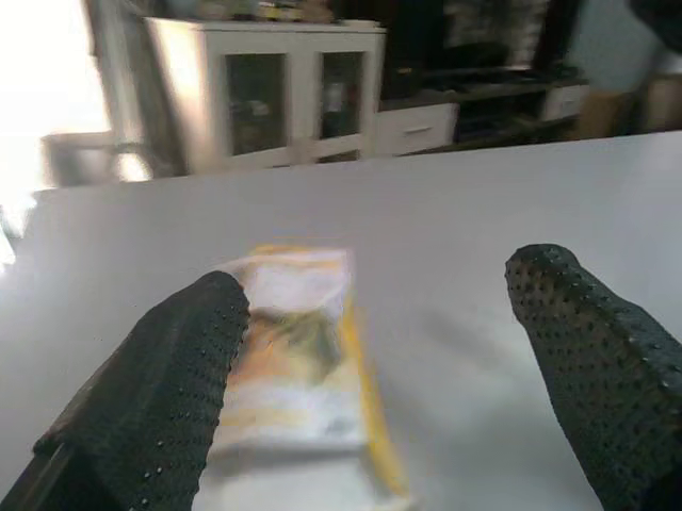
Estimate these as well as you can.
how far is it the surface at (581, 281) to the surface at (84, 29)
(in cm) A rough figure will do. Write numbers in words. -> One hundred forty-four centimetres.
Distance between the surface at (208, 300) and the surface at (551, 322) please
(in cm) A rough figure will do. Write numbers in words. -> Seven centimetres.
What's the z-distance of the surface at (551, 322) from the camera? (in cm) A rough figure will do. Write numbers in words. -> Eight centimetres.
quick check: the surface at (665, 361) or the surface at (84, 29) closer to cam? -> The surface at (665, 361).
